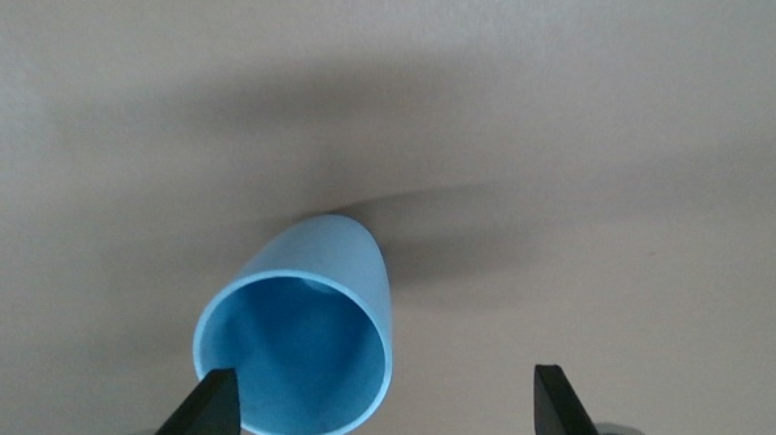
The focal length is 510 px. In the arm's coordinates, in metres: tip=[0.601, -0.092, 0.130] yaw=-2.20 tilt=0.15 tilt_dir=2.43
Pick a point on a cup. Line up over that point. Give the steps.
Cup: pixel (298, 323)
Spot straight below the gripper: (392, 316)
Error right in the picture ≈ -0.055 m
Error up in the picture ≈ -0.040 m
Picture right, in the arm's axes = (cos(yaw), sin(yaw)) = (cos(-2.20), sin(-2.20)) = (-0.589, -0.808)
Picture up, in the arm's axes = (-sin(yaw), cos(yaw)) = (0.808, -0.589)
Move = error right * picture right + error up * picture up = -0.055 * (-0.589, -0.808) + (-0.040) * (0.808, -0.589) = (0.000, 0.068) m
New position = tip + move = (0.601, -0.092) + (0.000, 0.068) = (0.601, -0.024) m
Length of the move = sqrt(0.000^2 + 0.068^2) = 0.068 m
Lined up before moving (within 0.02 m)? 0.068 >= 0.02, so no
